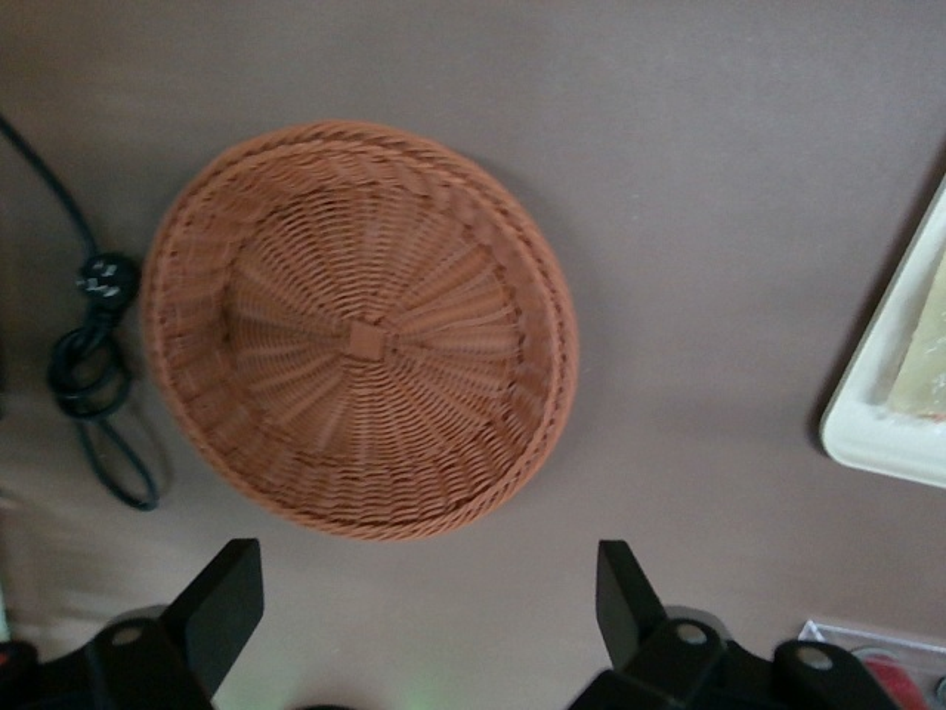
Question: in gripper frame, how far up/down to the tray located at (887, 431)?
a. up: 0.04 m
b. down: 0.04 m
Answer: b. down: 0.04 m

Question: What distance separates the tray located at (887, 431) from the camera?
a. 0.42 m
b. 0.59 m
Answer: a. 0.42 m

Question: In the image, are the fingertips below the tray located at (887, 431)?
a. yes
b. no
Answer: a. yes

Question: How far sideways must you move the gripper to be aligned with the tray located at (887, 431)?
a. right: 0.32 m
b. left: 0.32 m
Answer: a. right: 0.32 m

